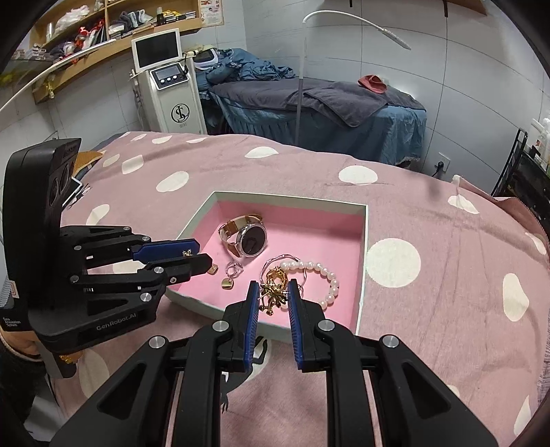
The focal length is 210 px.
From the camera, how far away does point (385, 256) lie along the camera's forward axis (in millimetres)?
218

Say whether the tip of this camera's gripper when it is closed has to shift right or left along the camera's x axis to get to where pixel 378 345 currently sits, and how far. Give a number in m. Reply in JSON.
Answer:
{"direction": "right", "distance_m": 0.038}

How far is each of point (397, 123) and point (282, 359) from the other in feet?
2.75

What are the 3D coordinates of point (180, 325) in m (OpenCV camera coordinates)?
(-0.101, 0.101, 0.194)

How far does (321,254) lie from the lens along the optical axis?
238mm

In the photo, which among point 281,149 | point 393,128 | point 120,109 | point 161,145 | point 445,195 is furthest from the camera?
point 120,109

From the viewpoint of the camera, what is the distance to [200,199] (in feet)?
1.09

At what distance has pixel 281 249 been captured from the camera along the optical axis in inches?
9.92

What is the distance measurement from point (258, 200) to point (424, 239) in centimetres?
22.0

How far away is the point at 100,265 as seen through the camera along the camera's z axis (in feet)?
0.42

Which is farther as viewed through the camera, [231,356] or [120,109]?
[120,109]

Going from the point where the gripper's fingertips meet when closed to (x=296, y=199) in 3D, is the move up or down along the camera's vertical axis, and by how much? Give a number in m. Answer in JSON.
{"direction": "up", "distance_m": 0.074}

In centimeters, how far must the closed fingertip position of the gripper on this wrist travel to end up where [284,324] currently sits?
7.9

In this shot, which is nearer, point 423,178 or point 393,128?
point 423,178

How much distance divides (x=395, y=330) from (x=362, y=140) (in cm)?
72.6

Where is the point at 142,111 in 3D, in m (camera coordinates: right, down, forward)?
(-0.943, -0.853, 1.101)

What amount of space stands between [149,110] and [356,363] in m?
1.58

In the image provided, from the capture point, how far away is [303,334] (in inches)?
2.98

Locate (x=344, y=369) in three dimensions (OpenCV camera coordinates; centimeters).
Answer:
(2.3, 4.4, 5.5)

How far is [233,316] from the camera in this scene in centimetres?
8.8

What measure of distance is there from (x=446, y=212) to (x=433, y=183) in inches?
3.92

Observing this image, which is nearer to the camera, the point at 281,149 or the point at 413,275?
the point at 413,275

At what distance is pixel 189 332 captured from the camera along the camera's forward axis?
0.620 ft

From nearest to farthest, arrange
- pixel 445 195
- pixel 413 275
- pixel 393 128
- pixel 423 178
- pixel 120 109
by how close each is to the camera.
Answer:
pixel 413 275 → pixel 445 195 → pixel 423 178 → pixel 393 128 → pixel 120 109

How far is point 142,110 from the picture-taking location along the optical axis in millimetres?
1097

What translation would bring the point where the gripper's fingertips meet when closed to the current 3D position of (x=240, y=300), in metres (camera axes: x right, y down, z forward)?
(-0.037, 0.036, 0.083)

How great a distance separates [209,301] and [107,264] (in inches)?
4.62
